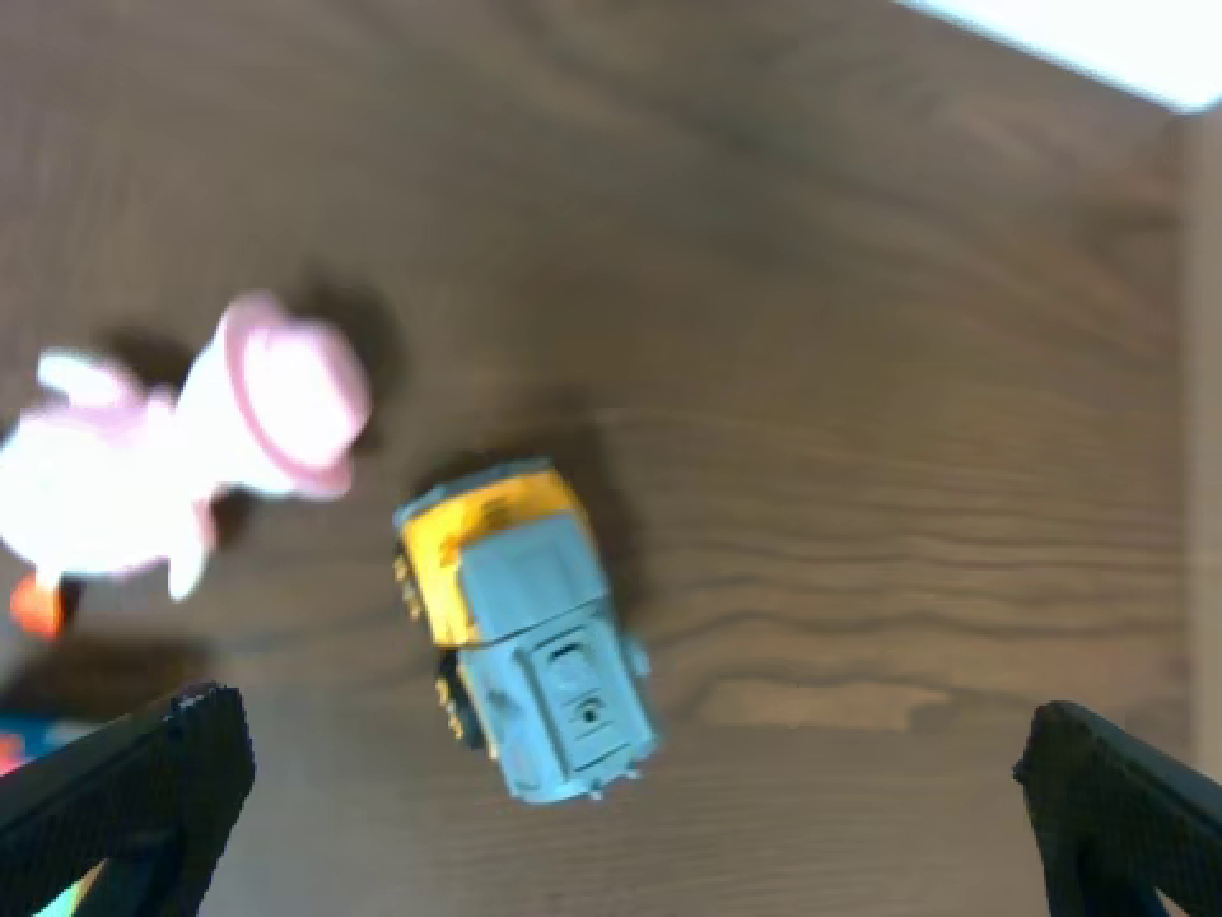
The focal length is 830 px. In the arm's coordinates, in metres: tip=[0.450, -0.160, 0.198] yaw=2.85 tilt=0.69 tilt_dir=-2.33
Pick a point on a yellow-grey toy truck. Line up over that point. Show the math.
Yellow-grey toy truck: pixel (530, 668)
Going straight down, the gripper lands at: (421, 650)
Error right in the image ~ 0.023 m
Error up in the image ~ -0.001 m
Image right, in the arm's axes = (cos(yaw), sin(yaw)) = (cos(2.85), sin(2.85)) = (-0.958, 0.287)
Image up, in the arm's axes = (-sin(yaw), cos(yaw)) = (-0.287, -0.958)
Move = error right * image right + error up * image up = 0.023 * (-0.958, 0.287) + (-0.001) * (-0.287, -0.958) = (-0.022, 0.008) m
Target = tip + move = (0.450, -0.160) + (-0.022, 0.008) = (0.428, -0.152) m
Length of the move = sqrt((-0.022)**2 + 0.008**2) = 0.023 m
Lined up to begin with (within 0.02 m)? 0.023 >= 0.02, so no
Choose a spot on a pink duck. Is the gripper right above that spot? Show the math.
Pink duck: pixel (166, 459)
Going straight down, the gripper lands at: (421, 650)
Error right in the image ~ -0.080 m
Error up in the image ~ 0.057 m
Image right, in the arm's axes = (cos(yaw), sin(yaw)) = (cos(2.85), sin(2.85)) = (-0.958, 0.287)
Image up, in the arm's axes = (-sin(yaw), cos(yaw)) = (-0.287, -0.958)
Move = error right * image right + error up * image up = -0.080 * (-0.958, 0.287) + 0.057 * (-0.287, -0.958) = (0.060, -0.078) m
Target = tip + move = (0.450, -0.160) + (0.060, -0.078) = (0.510, -0.238) m
Length of the move = sqrt(0.060**2 + (-0.078)**2) = 0.098 m
Lined up (within 0.02 m)? 0.098 >= 0.02, so no
